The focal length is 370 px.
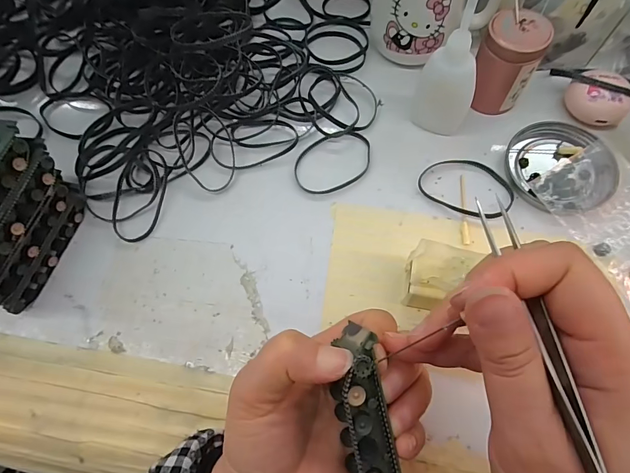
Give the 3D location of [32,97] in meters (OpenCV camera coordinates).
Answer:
(-0.276, -0.136, 0.376)

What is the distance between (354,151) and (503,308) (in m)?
0.209

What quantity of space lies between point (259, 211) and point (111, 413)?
16.2cm

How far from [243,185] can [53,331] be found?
0.168 m

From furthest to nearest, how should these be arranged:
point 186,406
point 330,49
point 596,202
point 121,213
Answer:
point 330,49 → point 121,213 → point 596,202 → point 186,406

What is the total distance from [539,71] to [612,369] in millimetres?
301

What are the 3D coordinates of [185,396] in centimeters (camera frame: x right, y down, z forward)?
(-8.2, 10.2, 24.0)

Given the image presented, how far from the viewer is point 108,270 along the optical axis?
0.282 meters

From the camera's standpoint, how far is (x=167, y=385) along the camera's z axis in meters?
0.243

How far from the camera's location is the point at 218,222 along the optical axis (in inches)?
11.42

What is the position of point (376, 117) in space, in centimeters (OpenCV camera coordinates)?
(5.3, -10.2, 31.5)

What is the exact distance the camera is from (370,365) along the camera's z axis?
158mm

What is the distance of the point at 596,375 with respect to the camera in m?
0.116

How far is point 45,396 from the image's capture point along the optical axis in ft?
0.800

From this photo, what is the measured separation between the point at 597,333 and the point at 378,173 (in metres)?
0.200

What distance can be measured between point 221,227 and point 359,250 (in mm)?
107

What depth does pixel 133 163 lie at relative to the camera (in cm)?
30.9

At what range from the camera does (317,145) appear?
1.008ft

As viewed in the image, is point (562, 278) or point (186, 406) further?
point (186, 406)

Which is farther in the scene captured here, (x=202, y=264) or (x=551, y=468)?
(x=202, y=264)

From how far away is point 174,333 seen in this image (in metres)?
0.260

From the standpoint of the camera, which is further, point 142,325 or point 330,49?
point 330,49

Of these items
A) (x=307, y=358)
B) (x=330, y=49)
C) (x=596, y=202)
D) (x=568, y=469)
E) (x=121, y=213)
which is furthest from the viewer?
(x=330, y=49)
